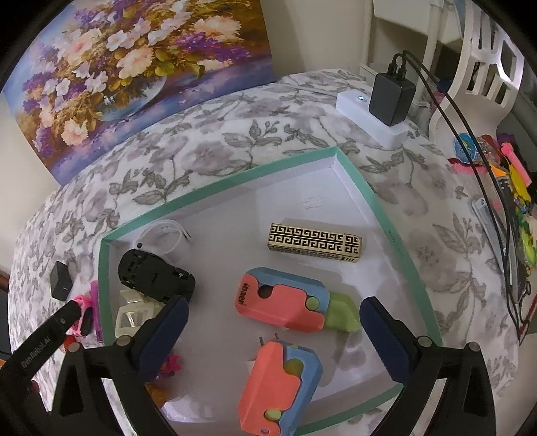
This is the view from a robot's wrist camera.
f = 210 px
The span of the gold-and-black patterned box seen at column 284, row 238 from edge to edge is 22 mm.
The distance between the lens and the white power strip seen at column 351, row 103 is 237 mm.
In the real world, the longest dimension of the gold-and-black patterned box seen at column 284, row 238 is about 80 mm.
